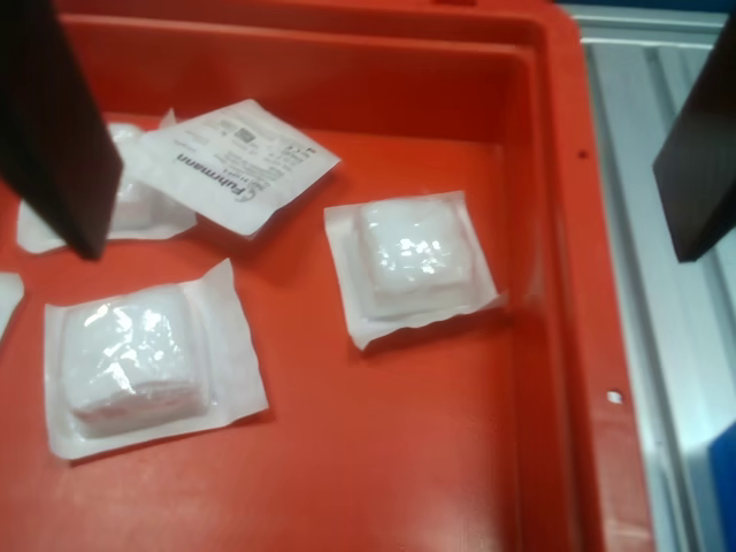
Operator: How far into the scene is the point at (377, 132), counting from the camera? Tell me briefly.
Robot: About 382 mm.
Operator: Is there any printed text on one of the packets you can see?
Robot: Yes, there is.
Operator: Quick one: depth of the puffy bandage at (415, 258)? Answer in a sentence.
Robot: It's 304 mm away.
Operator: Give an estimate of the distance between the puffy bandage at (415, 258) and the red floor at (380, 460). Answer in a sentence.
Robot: They're about 86 mm apart.
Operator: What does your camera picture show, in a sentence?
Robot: It shows a red bin with a few white sealed packets scattered inside, seen between two dark gripper fingers.
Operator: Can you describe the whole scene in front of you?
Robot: I'm looking down into a red plastic bin holding several white packets, most with clear, shiny fronts over something white and padded. One packet lies with its printed side up, and the dark tips of my gripper show at the left and right edges. To the right of the bin is a grooved, silvery metal surface.
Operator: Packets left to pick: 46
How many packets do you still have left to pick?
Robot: 46 packets
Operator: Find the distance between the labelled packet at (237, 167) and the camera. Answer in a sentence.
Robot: It's 324 mm away.
